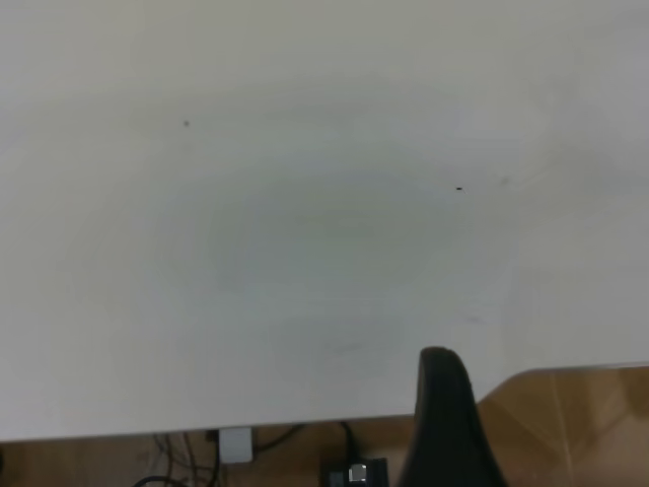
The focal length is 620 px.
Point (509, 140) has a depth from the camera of 47 cm.
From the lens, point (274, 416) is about 41 cm away.
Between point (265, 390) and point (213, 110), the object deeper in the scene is point (213, 110).
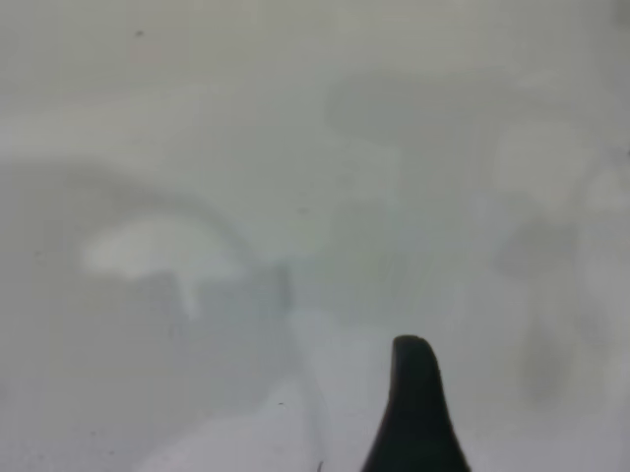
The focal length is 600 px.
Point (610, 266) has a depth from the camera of 35 cm.
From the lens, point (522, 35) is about 31 cm away.
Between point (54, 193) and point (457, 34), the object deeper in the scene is point (457, 34).
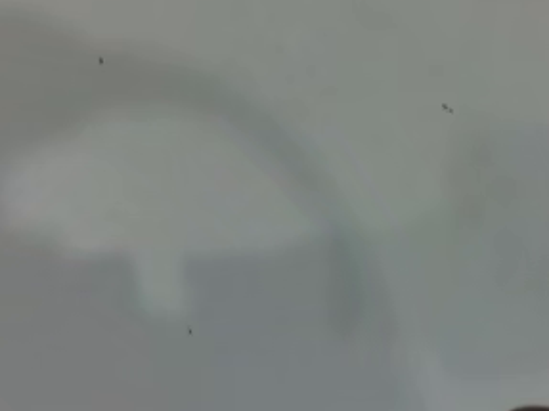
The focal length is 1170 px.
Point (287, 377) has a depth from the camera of 25 cm.
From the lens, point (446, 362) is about 26 cm away.
